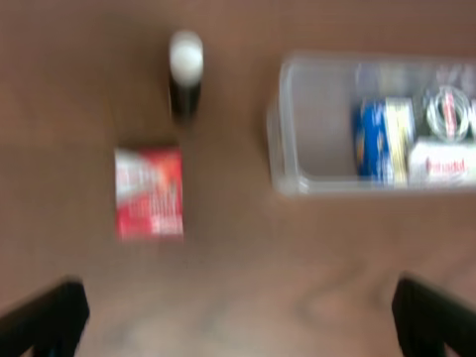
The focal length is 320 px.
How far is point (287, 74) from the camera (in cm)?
30.9
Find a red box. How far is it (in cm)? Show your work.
Location: (147, 168)
Opposite edges: (148, 150), (149, 237)
Span in pixels = sqrt((149 - 148)^2 + (237 - 150)^2) = 87 px
Physical span: about 9.1 cm
Depth = focal length * physical span / span in pixels = 320 * 9.1 / 87 = 33.5 cm
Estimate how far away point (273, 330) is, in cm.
36.3
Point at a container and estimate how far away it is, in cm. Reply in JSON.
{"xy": [327, 82], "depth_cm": 43.1}
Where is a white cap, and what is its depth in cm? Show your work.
Location: (186, 49)
Opposite edges: (170, 58), (202, 58)
Span in pixels = 202 - 170 = 32 px
Physical span: about 2.9 cm
Depth = focal length * physical span / span in pixels = 320 * 2.9 / 32 = 29.0 cm
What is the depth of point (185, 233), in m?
0.37
